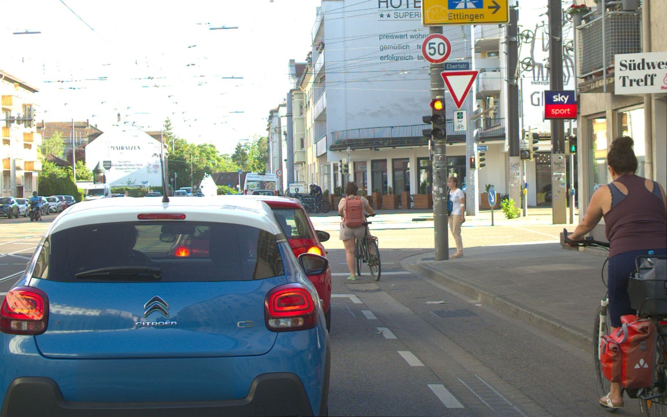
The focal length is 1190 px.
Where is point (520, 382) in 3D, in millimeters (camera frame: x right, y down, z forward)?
(1507, 1412, 9473)

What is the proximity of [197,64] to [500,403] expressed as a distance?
31574 mm

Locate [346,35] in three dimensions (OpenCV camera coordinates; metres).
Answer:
(0.92, -10.43, 74.02)

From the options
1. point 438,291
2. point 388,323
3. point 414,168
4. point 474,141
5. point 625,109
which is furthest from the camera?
point 414,168

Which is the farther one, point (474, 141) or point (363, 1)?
point (363, 1)

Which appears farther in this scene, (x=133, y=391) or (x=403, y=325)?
(x=403, y=325)

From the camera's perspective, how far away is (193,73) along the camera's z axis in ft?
148

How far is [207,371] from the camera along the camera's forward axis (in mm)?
5529

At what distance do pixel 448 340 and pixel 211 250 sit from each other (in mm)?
7069

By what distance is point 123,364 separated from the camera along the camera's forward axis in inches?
219

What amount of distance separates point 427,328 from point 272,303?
7870 millimetres

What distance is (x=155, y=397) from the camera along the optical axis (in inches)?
217

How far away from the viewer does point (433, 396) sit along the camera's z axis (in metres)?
8.89

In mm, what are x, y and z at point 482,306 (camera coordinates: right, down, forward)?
(1954, 1315, 15429)

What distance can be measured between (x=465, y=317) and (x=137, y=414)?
9.07 meters

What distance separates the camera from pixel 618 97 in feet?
69.8

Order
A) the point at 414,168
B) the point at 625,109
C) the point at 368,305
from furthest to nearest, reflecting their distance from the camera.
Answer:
1. the point at 414,168
2. the point at 625,109
3. the point at 368,305

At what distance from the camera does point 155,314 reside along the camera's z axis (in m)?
5.57

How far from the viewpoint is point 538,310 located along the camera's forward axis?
13.5 metres

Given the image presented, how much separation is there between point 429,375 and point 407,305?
242 inches

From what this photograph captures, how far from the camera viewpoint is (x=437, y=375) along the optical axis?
988 centimetres

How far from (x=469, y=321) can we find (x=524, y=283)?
3.42 meters

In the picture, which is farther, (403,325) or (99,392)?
(403,325)
